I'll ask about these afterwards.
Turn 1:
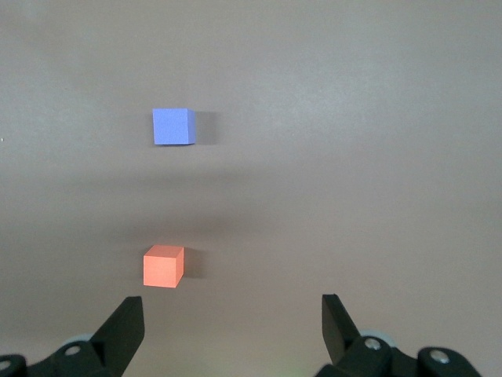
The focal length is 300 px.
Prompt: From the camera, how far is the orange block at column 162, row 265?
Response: 56.5 centimeters.

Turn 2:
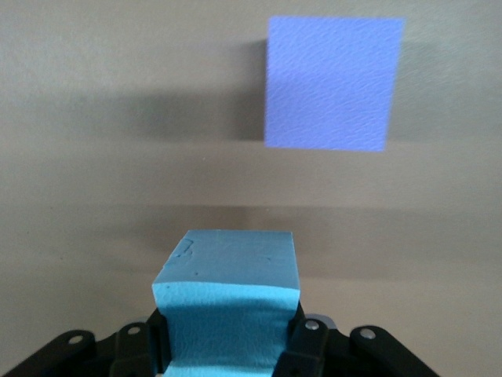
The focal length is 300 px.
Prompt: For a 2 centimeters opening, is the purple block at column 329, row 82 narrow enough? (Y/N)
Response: N.

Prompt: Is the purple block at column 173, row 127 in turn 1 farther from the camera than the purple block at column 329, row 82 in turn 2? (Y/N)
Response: Y.

